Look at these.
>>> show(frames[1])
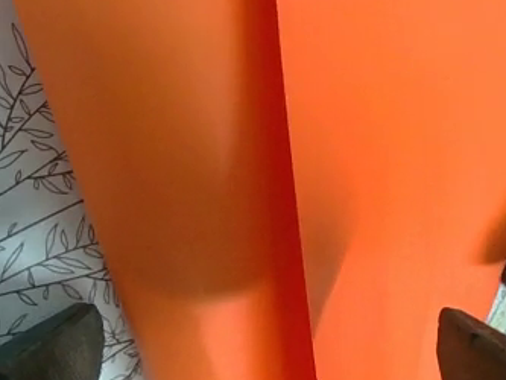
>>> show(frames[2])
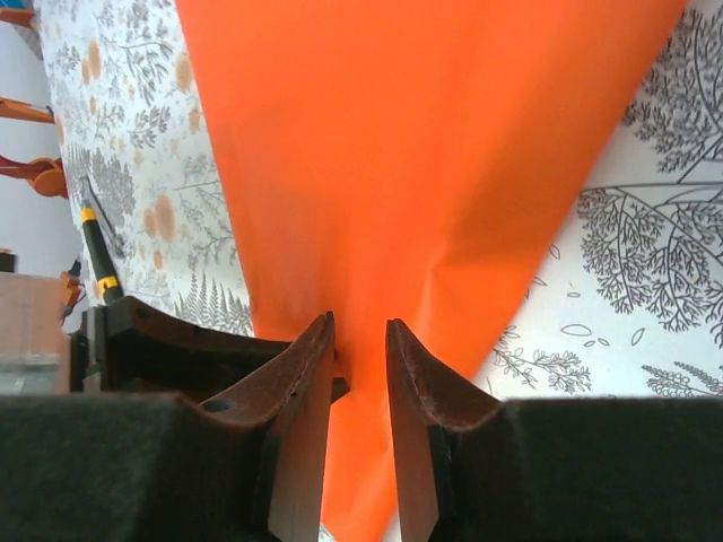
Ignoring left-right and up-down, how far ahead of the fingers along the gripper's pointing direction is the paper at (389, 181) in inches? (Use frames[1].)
1.6 inches
